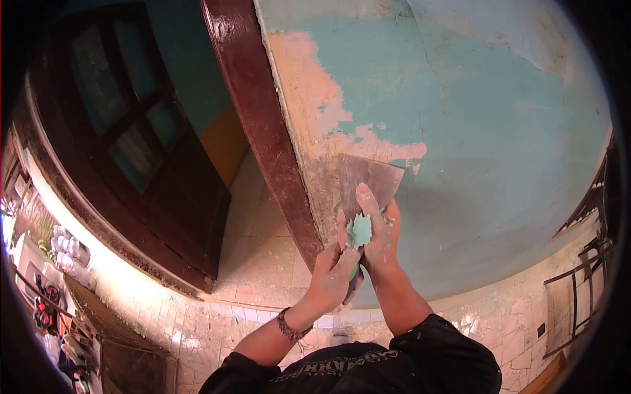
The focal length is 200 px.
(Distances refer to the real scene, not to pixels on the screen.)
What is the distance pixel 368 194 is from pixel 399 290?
0.157 m

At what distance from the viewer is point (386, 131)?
0.230 meters

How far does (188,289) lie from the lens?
1.139 metres

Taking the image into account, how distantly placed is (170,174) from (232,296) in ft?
2.880

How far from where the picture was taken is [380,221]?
9.46 inches

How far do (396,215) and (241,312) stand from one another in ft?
4.733

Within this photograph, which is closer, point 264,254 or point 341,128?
point 341,128

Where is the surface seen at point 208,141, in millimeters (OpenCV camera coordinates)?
(-1181, -597, 2041)

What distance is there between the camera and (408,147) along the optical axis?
0.805ft

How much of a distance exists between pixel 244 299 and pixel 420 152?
1337mm

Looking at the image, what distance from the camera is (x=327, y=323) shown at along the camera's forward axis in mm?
1132

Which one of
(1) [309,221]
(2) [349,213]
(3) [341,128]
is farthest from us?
(1) [309,221]

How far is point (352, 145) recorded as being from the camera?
0.813 feet

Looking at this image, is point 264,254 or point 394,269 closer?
point 394,269

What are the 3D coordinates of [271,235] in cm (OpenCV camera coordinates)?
(-29.7, 31.0, 146.7)

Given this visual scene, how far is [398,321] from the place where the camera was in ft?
0.927

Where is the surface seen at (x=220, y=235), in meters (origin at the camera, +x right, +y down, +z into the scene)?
(-0.743, 0.343, 1.509)

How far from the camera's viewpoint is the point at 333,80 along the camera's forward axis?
0.610 ft

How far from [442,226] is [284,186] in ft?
1.119

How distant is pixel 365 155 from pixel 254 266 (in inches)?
51.56

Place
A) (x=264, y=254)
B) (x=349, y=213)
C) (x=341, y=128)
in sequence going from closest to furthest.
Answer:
1. (x=341, y=128)
2. (x=349, y=213)
3. (x=264, y=254)

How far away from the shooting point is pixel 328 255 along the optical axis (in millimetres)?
269
